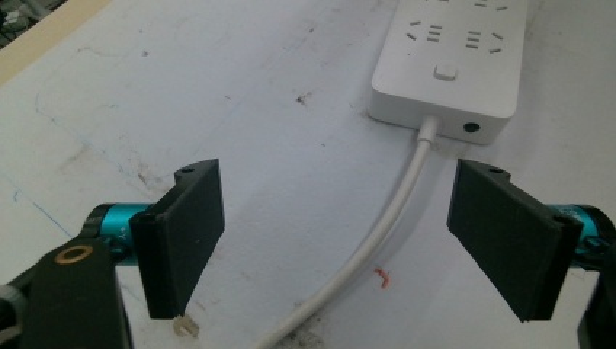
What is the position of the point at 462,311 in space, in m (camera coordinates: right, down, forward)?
(0.081, 0.072, 0.165)

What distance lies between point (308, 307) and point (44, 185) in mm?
211

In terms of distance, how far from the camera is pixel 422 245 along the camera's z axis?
182 millimetres

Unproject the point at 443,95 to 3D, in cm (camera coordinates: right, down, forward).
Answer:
(8.3, -4.8, 19.2)

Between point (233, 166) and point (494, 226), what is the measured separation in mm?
169

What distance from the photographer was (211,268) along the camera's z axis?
0.188 meters

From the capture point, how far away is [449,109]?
0.620 feet

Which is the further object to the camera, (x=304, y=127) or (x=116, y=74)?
(x=116, y=74)

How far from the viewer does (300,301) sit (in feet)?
0.572

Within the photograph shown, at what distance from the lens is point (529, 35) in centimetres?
24.5

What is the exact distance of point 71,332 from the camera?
4.8 centimetres

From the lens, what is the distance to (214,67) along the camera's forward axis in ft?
0.866

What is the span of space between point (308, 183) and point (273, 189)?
0.076 ft

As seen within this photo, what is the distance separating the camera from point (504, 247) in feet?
0.266

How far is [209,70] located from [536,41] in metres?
0.260

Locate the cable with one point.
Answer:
[378, 240]

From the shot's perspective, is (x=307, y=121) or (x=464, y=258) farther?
(x=307, y=121)
